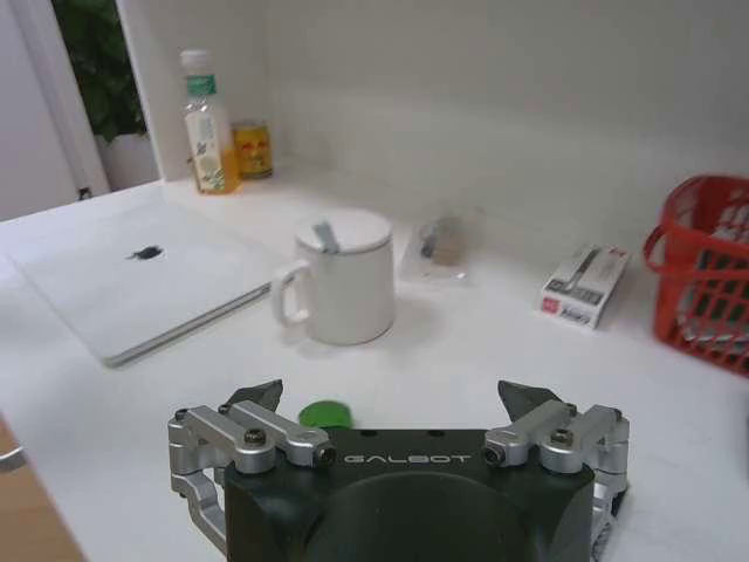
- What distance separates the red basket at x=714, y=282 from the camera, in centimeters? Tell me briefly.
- The camera is separated from the red basket at x=714, y=282 by 35.6 cm.
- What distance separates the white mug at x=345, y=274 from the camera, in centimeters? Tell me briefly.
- The camera is separated from the white mug at x=345, y=274 by 37.8 cm.
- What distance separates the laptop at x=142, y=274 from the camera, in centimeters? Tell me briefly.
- The camera is separated from the laptop at x=142, y=274 by 50.2 cm.
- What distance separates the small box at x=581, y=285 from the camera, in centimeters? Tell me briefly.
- The camera is separated from the small box at x=581, y=285 by 45.7 cm.
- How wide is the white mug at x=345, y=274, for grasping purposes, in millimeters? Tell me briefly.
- The span of the white mug at x=345, y=274 from edge to edge is 104 mm.
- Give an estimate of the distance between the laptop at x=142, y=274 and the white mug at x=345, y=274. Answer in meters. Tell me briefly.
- From the laptop at x=142, y=274 to the white mug at x=345, y=274 it is 0.262 m.
